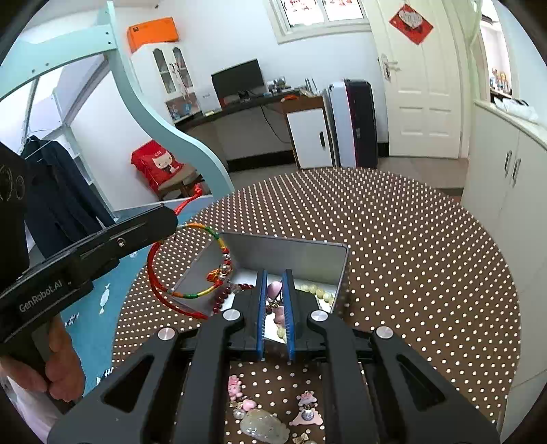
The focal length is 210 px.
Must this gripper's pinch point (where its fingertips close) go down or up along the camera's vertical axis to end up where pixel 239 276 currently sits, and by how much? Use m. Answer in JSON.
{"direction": "down", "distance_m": 0.033}

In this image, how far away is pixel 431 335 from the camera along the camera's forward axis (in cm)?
13.3

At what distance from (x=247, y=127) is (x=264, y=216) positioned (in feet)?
6.84

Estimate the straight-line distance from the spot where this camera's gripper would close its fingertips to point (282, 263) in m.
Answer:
0.09

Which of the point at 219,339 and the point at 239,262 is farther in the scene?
the point at 239,262

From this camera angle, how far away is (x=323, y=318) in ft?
0.26

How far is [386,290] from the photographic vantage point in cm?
18.9

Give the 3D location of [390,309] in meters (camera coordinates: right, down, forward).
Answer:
(0.115, 0.085, 0.172)

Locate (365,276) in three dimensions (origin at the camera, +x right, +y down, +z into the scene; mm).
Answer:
(102, 59, 212)

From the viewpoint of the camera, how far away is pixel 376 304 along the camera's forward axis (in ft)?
0.59

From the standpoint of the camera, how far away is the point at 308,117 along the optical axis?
1.34 meters

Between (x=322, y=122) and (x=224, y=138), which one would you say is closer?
(x=322, y=122)

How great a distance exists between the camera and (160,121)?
27.08 inches

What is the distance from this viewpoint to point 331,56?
4.624 feet

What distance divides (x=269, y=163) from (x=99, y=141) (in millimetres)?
1779

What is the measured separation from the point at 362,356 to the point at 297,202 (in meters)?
0.30

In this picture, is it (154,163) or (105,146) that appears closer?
(105,146)

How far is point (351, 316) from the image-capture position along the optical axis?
18.1 centimetres

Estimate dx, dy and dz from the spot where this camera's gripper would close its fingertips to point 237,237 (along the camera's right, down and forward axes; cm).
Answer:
(-4.0, -2.1, 9.4)

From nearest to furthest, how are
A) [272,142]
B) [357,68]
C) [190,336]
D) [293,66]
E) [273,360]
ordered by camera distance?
[190,336], [273,360], [357,68], [293,66], [272,142]

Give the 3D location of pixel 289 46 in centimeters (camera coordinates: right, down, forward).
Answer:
(14.9, -162.5, 144.4)

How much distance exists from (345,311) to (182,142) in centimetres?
78.9

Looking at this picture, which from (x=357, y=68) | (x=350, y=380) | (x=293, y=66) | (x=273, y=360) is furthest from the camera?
(x=293, y=66)

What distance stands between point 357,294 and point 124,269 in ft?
3.39

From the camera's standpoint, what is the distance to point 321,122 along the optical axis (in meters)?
1.34

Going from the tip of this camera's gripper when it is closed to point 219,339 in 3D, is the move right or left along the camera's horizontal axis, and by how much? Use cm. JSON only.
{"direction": "left", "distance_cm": 2.0}

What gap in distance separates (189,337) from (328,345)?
0.05 meters
